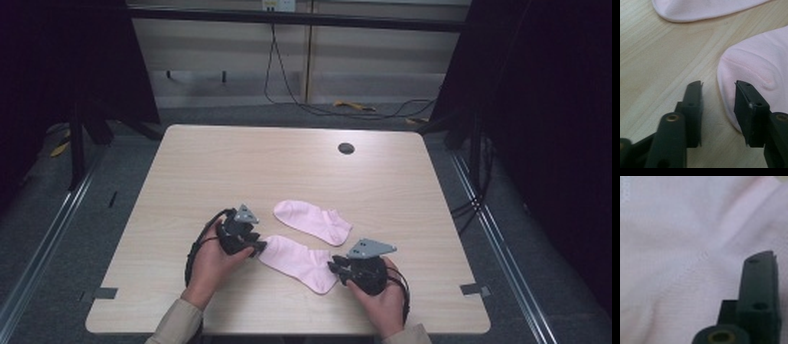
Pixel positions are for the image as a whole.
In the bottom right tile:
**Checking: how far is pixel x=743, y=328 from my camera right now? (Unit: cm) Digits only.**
7.4

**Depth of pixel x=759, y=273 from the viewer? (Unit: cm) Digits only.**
8.8

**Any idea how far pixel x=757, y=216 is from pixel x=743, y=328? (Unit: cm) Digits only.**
6.6

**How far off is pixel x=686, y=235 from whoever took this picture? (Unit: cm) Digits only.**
13.1

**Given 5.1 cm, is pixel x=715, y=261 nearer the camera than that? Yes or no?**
No.

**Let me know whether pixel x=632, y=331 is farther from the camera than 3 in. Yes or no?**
Yes.

